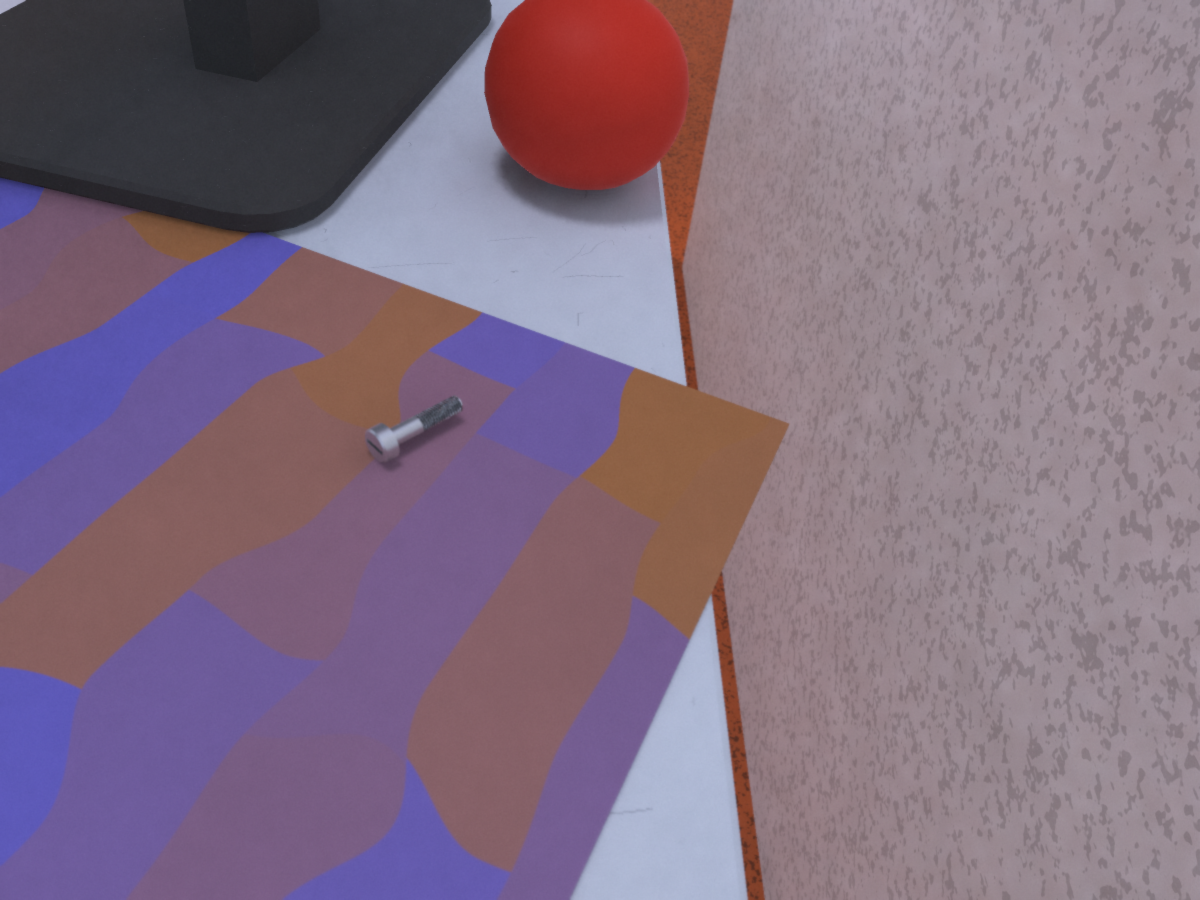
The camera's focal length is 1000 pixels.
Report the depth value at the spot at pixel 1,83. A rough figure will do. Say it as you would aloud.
Three hundred fifty-six millimetres.
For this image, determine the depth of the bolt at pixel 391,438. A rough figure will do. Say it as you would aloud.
Two hundred fifty-two millimetres.
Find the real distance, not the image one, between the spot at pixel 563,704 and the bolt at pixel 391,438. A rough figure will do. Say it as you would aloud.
Eighty-two millimetres.
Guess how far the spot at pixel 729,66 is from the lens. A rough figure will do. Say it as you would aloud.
One thousand four hundred thirty-eight millimetres.
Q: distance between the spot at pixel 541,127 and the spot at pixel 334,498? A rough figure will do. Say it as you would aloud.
One hundred fifty millimetres.
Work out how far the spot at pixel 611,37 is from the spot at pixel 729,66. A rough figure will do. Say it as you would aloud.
One thousand two hundred nine millimetres.
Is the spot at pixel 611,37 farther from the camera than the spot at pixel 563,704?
Yes.
